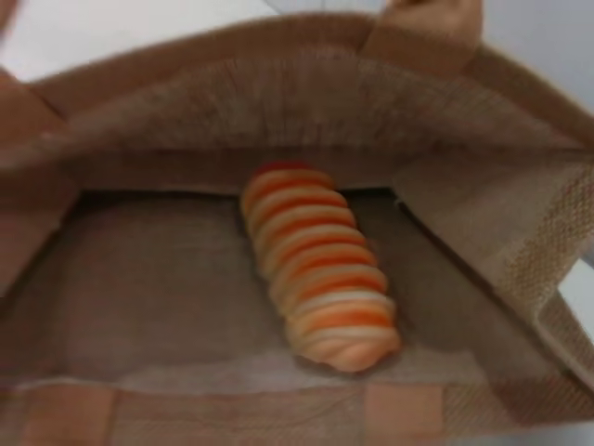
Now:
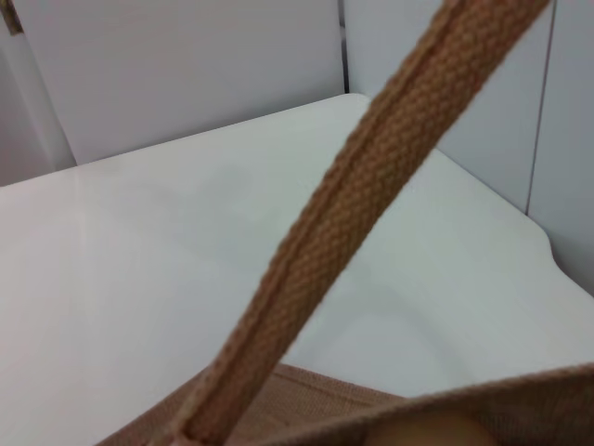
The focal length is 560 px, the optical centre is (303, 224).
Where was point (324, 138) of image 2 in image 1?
out of view
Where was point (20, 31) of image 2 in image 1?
out of view
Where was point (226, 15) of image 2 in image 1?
out of view
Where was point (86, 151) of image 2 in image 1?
out of view
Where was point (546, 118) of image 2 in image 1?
out of view
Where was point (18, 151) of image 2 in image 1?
out of view
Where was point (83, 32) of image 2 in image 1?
out of view
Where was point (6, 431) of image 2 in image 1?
out of view
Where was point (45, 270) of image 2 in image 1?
out of view
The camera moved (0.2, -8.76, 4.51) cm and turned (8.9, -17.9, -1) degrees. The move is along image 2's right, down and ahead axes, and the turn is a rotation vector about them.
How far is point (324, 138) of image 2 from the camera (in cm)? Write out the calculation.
In image 1: out of view, so can't triangulate
Depth ≈ 71.9 cm
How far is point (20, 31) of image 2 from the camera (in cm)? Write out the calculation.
In image 1: out of view, so can't triangulate
Depth ≈ 63.6 cm
